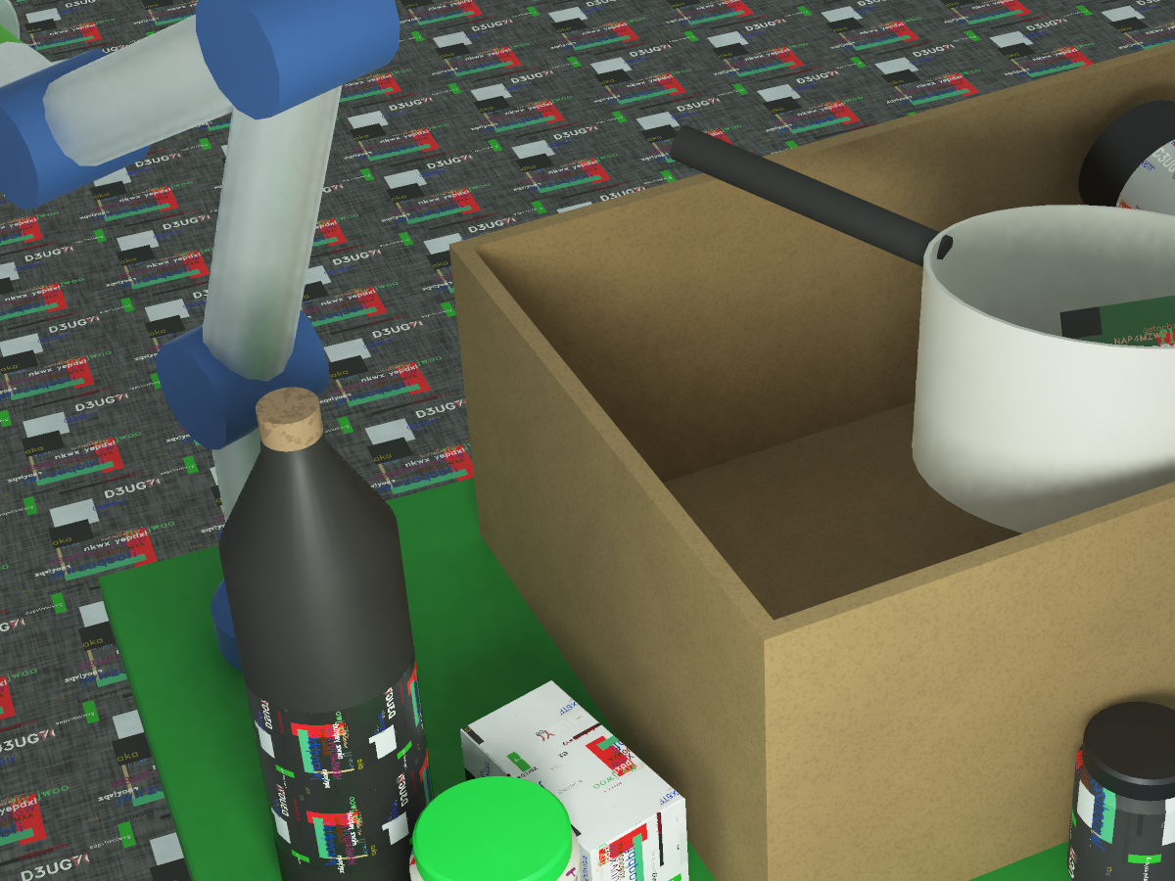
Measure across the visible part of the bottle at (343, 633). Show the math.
True span: about 8.6 cm
Edges: (238, 648), (411, 625)
Apparent span = sqrt((411 - 238)^2 + (648 - 625)^2) = 175 px
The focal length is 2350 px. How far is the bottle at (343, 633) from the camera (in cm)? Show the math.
Depth = focal length * true span / apparent span = 2350 * 8.6 / 175 = 115.5 cm
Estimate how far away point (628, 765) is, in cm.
123.5
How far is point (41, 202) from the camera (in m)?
1.268
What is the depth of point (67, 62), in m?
1.277
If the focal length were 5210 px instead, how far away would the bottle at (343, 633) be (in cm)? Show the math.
Depth = focal length * true span / apparent span = 5210 * 8.6 / 175 = 256.0 cm
